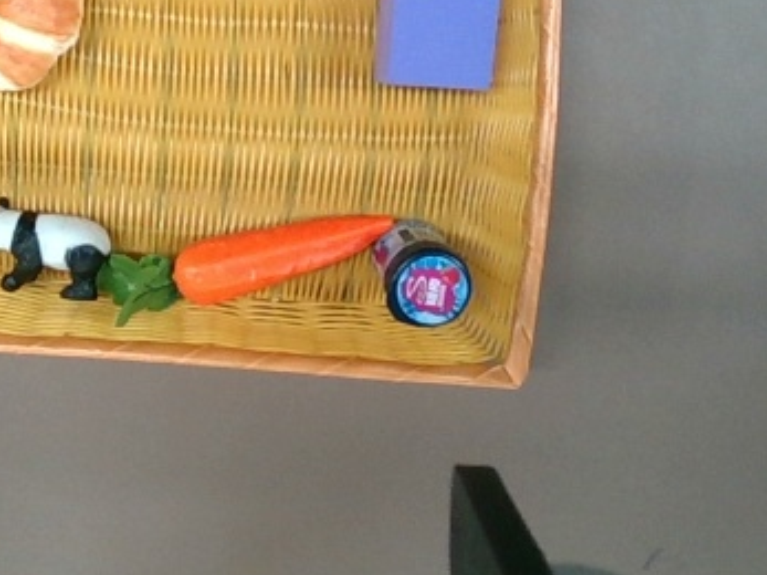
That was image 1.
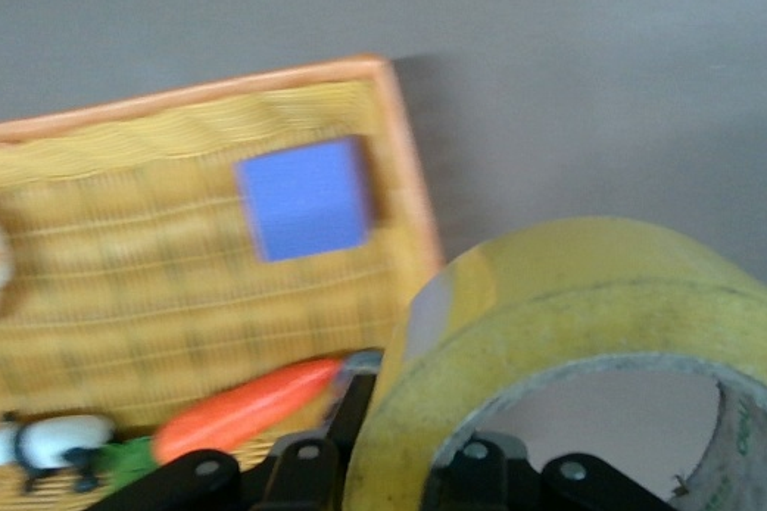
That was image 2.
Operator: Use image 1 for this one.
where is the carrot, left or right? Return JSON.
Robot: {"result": "left"}
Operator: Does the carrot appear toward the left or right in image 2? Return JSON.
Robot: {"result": "left"}
